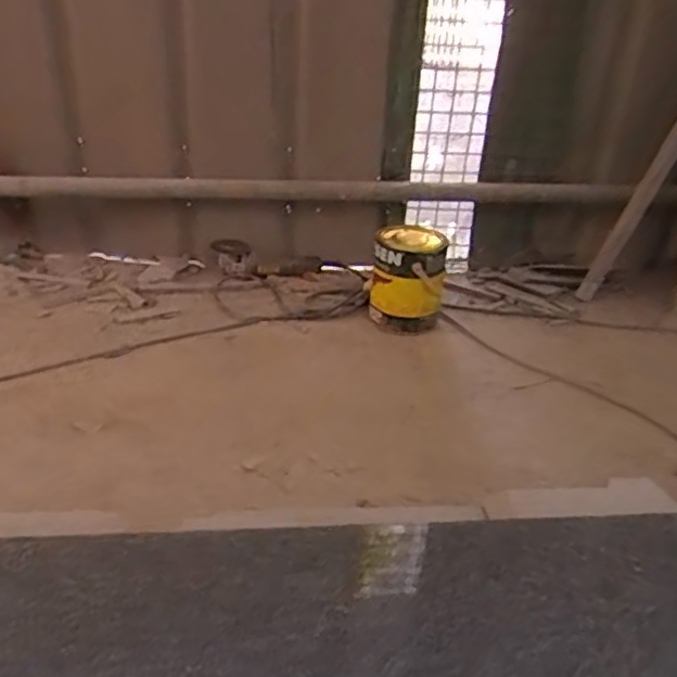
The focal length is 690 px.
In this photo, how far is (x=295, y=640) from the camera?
2.193 ft

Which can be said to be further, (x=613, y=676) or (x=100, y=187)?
(x=100, y=187)

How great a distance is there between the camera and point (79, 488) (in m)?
1.14

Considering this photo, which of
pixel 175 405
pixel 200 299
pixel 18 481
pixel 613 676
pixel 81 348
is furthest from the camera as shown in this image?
pixel 200 299

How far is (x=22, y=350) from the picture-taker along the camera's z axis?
1485 mm

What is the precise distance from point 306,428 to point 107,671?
2.281 ft

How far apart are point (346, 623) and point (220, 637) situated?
0.12 metres

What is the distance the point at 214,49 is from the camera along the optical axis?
1633 millimetres

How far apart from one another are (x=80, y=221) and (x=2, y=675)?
4.613 feet

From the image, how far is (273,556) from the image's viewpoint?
76.6cm

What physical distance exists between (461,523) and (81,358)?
36.88 inches

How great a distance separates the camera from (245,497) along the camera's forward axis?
3.610 feet

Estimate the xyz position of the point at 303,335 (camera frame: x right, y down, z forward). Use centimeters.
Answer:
(-8.1, -0.6, 158.4)

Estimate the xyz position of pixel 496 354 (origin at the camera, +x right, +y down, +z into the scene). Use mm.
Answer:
(360, 36, 1573)

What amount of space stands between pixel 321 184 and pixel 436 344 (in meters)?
0.53

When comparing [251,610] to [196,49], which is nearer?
[251,610]

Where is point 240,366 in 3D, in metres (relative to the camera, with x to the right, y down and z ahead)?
(-0.210, 0.059, 1.479)

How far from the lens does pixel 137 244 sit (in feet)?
6.06

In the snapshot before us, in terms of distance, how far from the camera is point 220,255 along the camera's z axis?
72.32 inches

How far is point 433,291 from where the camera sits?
1.56 m

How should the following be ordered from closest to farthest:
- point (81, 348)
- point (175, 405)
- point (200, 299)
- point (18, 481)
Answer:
1. point (18, 481)
2. point (175, 405)
3. point (81, 348)
4. point (200, 299)

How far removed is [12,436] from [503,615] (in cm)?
90.6
